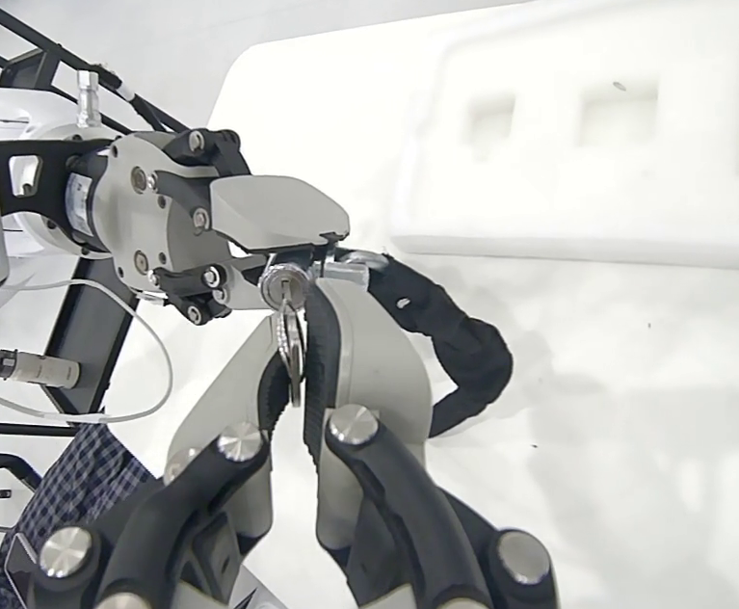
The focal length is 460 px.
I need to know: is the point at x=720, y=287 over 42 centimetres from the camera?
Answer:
No.
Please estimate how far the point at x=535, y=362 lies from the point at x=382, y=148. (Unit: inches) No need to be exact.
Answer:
That's roughly 10 inches.
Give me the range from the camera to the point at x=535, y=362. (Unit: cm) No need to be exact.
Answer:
The camera is 37 centimetres from the point at x=535, y=362.
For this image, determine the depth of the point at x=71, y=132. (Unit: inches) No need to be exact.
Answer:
9 inches, roughly.
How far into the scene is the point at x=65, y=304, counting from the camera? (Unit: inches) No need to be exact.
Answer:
48 inches, roughly.
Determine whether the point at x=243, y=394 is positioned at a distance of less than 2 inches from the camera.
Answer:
No.
